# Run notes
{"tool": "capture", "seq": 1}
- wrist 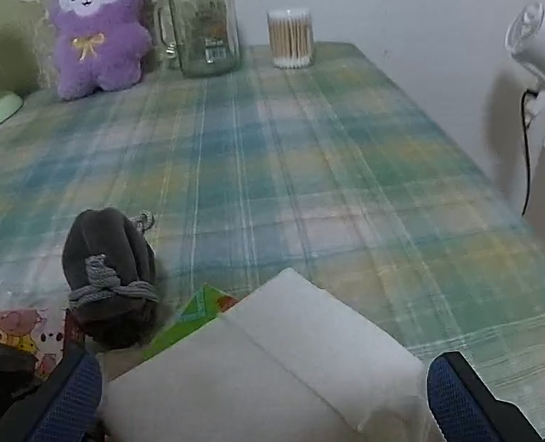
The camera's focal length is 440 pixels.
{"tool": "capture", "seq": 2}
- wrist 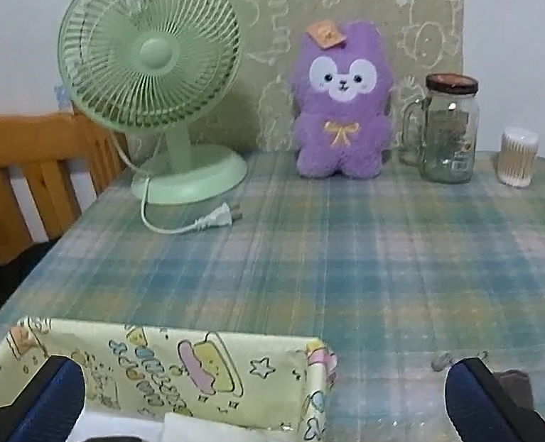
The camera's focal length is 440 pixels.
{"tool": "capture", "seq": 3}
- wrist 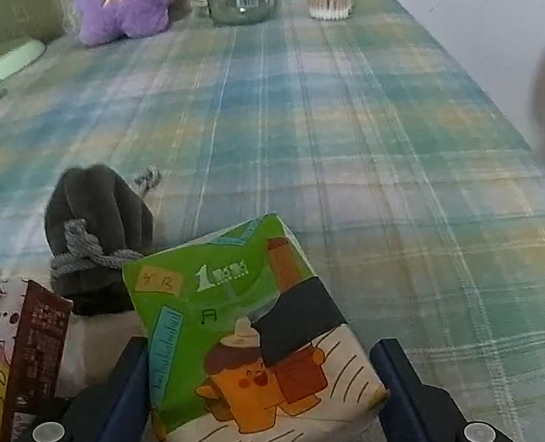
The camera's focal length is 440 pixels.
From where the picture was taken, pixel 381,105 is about 30 centimetres away.
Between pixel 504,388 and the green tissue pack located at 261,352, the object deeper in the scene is pixel 504,388.
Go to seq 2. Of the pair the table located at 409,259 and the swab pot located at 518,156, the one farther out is the swab pot.
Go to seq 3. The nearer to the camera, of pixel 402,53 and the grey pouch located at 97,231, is the grey pouch located at 97,231.
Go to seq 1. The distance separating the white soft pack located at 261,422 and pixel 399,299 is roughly 12 centimetres.
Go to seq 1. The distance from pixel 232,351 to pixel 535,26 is 59 centimetres.
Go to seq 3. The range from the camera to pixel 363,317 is 17 centimetres.
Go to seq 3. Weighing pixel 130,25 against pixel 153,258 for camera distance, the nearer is pixel 153,258.
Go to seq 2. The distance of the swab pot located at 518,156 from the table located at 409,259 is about 26 centimetres.
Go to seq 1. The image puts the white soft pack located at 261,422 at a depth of 11 centimetres.
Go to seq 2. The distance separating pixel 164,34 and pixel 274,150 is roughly 31 centimetres.
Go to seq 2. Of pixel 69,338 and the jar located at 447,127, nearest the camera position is pixel 69,338.
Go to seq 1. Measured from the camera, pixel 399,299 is 21 centimetres away.
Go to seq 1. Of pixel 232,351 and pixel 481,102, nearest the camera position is pixel 232,351.
